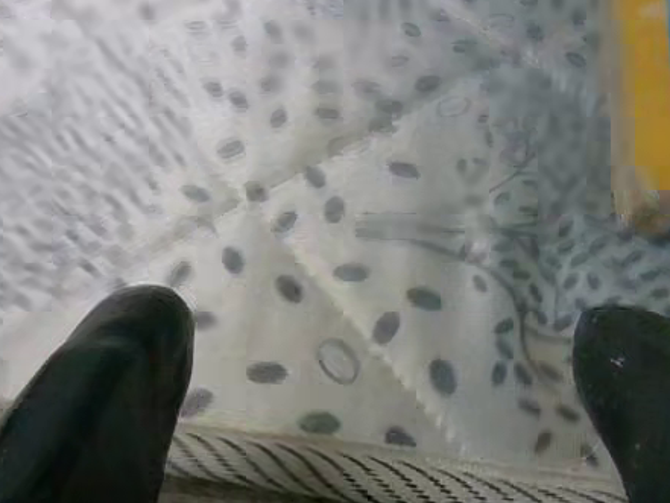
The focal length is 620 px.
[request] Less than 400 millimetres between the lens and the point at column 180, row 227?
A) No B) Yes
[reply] B)
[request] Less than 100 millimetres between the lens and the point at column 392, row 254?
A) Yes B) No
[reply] B)
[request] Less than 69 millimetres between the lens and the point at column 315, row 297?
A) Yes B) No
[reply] B)
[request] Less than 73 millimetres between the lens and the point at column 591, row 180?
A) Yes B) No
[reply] B)
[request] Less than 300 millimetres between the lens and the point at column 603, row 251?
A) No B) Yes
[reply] B)
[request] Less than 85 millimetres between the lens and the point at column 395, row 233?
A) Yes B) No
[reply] B)
